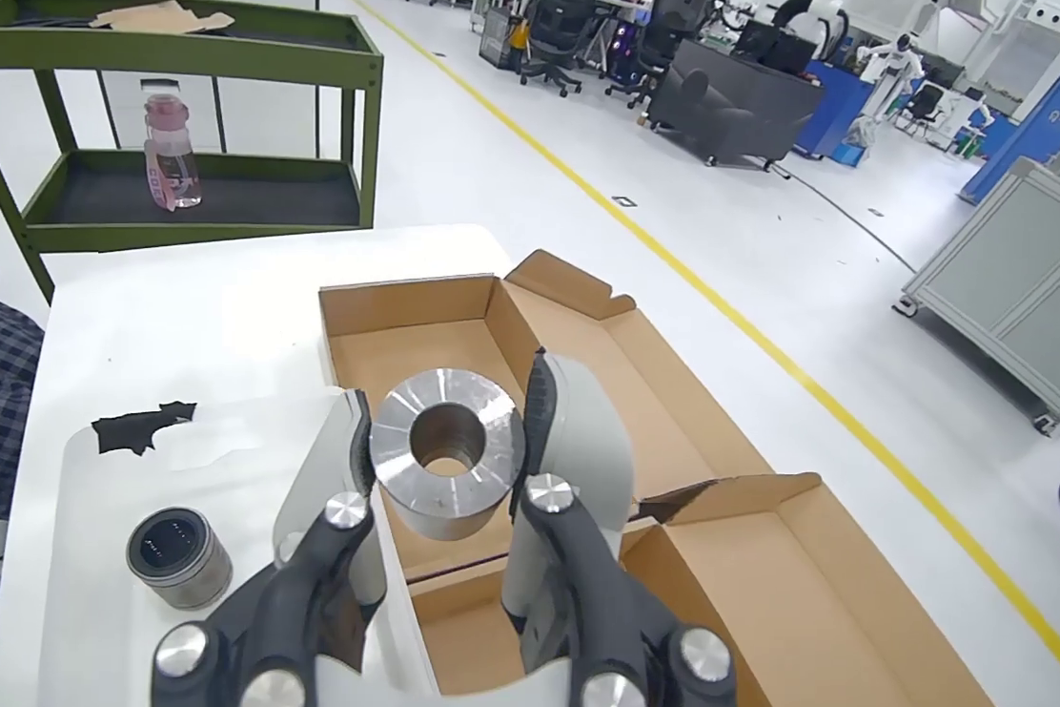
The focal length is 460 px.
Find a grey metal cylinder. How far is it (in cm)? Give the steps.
Position in the image: (443, 412)
Opposite edges: (397, 510), (495, 383)
Span in pixels = √((495 - 397)² + (510 - 383)²) = 160 px
Physical span ≈ 4.0 cm
Depth = focal length × physical span / span in pixels = 460 × 4.0 / 160 = 11.5 cm
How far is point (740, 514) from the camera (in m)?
0.42
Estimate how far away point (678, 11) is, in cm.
335.7
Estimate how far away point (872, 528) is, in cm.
122.8
